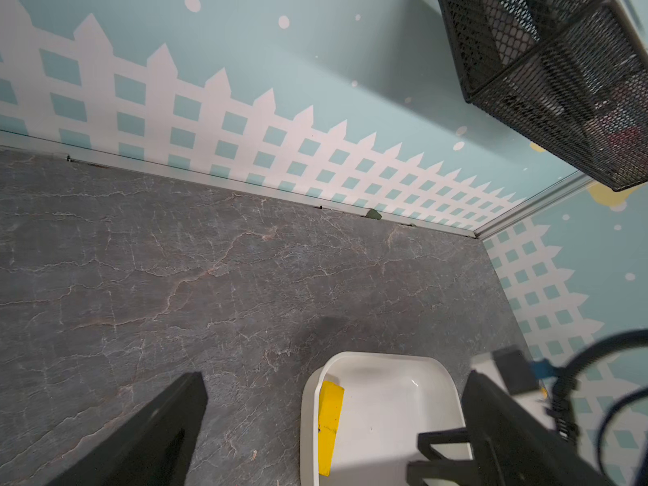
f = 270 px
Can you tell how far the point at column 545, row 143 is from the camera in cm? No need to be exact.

That's 26 cm.

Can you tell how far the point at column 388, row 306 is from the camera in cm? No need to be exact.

That's 50 cm.

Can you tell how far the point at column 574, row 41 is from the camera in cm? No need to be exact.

That's 16 cm.

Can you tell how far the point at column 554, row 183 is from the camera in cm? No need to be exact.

That's 69 cm.

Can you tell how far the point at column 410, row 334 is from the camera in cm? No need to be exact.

That's 50 cm.

